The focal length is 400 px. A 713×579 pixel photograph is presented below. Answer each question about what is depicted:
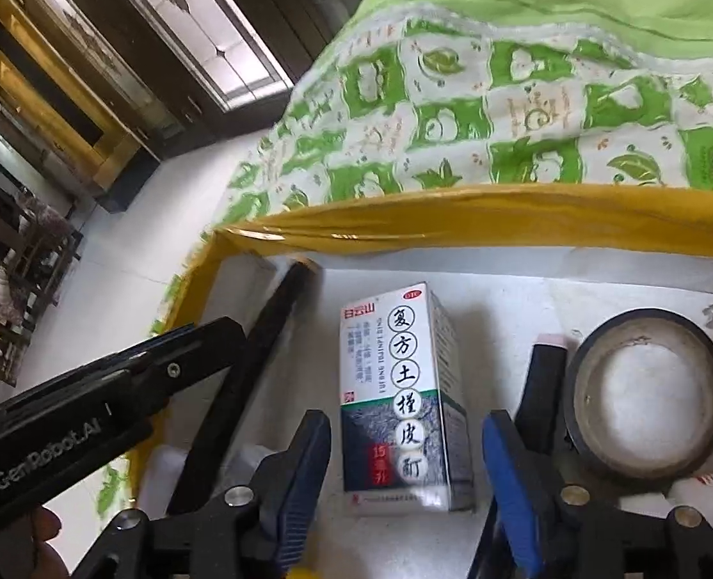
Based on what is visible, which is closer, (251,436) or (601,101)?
(601,101)

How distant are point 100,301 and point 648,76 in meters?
2.22

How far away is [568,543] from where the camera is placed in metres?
0.06

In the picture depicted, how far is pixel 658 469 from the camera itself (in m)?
0.08

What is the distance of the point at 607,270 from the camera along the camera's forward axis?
4.90 inches

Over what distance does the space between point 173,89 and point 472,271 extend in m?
2.04

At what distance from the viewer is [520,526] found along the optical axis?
6.8 cm

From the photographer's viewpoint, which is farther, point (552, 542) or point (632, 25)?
point (632, 25)

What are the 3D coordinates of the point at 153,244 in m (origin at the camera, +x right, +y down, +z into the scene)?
(-0.946, -0.218, 1.651)

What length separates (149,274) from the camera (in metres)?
1.50

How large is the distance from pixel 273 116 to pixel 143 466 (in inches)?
64.15

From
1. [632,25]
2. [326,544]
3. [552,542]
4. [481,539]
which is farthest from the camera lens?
[632,25]

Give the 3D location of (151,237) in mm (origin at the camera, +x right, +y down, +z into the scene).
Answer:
(-1005, -266, 1724)

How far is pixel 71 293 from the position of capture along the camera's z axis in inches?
86.43

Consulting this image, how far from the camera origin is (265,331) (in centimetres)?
18.1

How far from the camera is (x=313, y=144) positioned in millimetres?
251

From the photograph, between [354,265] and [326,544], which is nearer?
[326,544]

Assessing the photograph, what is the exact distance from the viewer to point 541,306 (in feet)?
0.46

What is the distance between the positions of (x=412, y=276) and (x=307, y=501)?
0.376 feet

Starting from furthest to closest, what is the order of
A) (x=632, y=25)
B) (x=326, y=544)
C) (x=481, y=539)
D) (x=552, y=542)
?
(x=632, y=25)
(x=326, y=544)
(x=481, y=539)
(x=552, y=542)

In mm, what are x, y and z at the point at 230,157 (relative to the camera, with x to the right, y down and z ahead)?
(-591, -608, 1678)

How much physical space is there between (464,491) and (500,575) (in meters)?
0.03

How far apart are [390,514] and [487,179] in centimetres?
15.2
